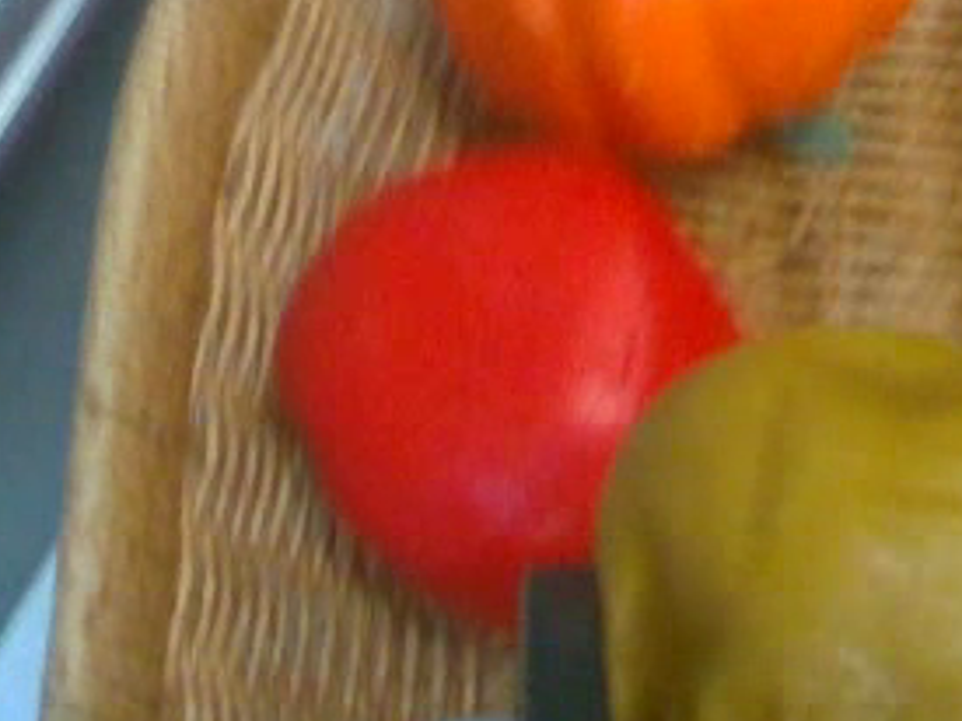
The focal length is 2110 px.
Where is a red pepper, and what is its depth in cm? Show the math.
Position in the image: (477, 337)
Opposite edges: (364, 541), (614, 165)
Span in the image = √((614 - 364)² + (541 - 165)²) = 452 px
True span ≈ 6.8 cm
Depth = focal length × true span / span in the image = 2110 × 6.8 / 452 = 31.7 cm
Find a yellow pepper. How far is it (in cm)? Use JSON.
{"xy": [911, 680], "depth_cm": 15.0}
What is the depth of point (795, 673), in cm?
15.2
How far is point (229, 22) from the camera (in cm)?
34.1
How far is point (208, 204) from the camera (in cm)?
33.7
